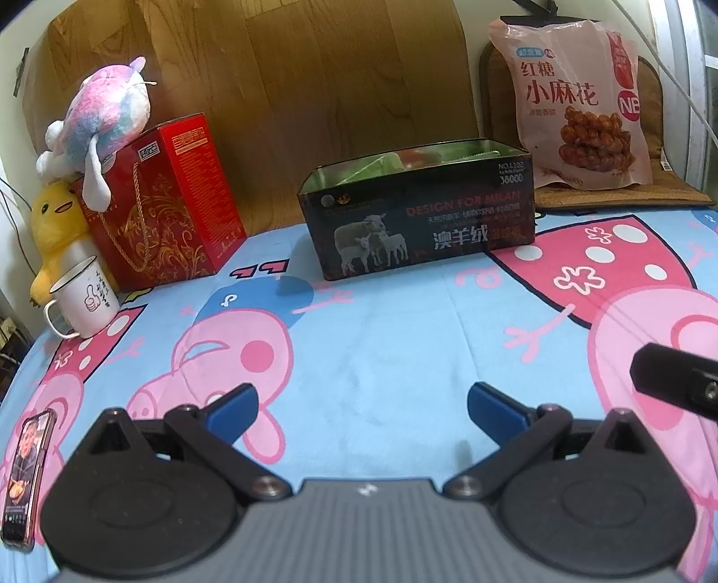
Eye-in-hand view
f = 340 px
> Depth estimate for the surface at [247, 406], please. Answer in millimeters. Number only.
122
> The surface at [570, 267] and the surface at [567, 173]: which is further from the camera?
surface at [567, 173]
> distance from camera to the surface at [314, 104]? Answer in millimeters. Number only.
375
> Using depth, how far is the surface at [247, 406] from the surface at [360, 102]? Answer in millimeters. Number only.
399
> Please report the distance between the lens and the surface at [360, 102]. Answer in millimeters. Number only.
375
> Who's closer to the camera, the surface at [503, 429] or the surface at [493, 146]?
surface at [503, 429]
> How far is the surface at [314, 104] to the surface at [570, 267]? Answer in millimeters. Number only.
358
